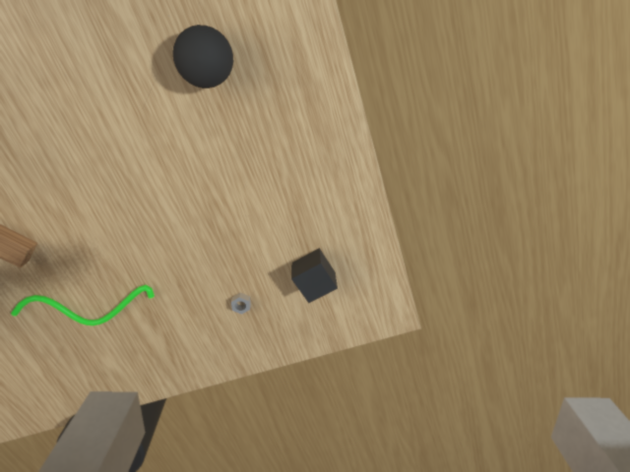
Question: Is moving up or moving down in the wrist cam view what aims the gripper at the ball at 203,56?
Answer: For the jaws to point directly at the ball at 203,56, the camera frame direction is up.

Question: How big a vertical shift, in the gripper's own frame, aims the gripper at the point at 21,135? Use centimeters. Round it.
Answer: The gripper's vertical error to the point at 21,135, expressed in its own frame, is 1 cm up.

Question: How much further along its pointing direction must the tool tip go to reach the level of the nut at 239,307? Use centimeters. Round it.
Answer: Ignoring sideways offset, the nut at 239,307 is ahead of the fingertips along the gripper's pointing direction by 27 cm.

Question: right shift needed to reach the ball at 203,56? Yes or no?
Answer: no

